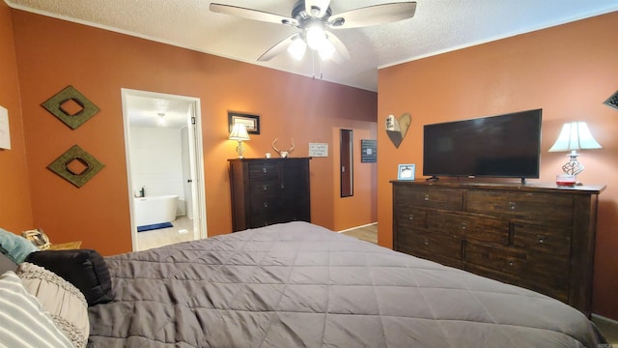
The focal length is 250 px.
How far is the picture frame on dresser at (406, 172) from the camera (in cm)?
308.2
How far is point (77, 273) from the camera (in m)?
1.02
